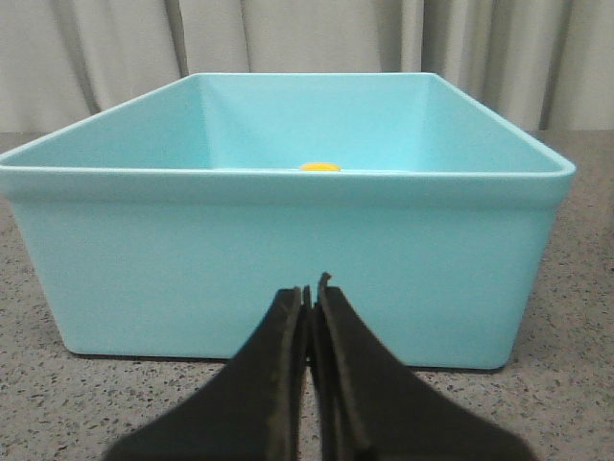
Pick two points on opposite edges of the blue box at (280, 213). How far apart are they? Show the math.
True size ≈ 22.0 cm
Opposite edges: (12, 204), (550, 224)
Size in pixels = √((550 − 12)² + (224 − 204)²) = 538 px
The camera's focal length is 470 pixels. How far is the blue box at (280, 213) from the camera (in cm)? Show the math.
Distance = focal length × true size / size in pixels = 470 × 22.0 / 538 = 19.2 cm
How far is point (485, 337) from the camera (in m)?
0.21
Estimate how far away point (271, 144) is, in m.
0.50
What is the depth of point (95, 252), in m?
0.21
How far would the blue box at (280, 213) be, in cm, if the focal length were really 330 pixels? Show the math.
Distance = focal length × true size / size in pixels = 330 × 22.0 / 538 = 13.5 cm
